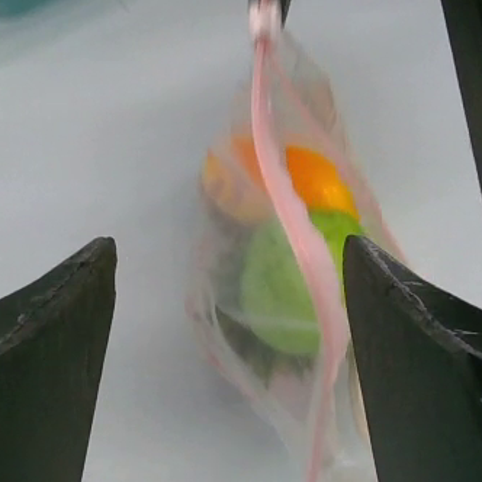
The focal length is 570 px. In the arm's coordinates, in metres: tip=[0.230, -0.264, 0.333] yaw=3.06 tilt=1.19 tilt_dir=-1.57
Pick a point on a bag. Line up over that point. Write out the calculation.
Bag: at (286, 195)
Spot straight below the gripper: (319, 325)
Gap right in the picture ≈ 0.012 m (measured in the arm's xy plane; from this camera angle, the point appears left of the landing spot)
Gap up in the picture ≈ 0.026 m
Picture right, in the arm's axes = (cos(yaw), sin(yaw)) = (cos(3.06), sin(3.06)) = (-0.997, 0.082)
Picture up, in the arm's axes = (-sin(yaw), cos(yaw)) = (-0.082, -0.997)
Move = gap right × picture right + gap up × picture up = 0.012 × (-0.997, 0.082) + 0.026 × (-0.082, -0.997) = (-0.014, -0.025) m
New position = tip + move = (0.230, -0.264) + (-0.014, -0.025) = (0.216, -0.289) m
Length of the move = √((-0.014)² + (-0.025)²) = 0.029 m
Lined up before the move (within 0.02 m)? 0.029 ≥ 0.02, so no
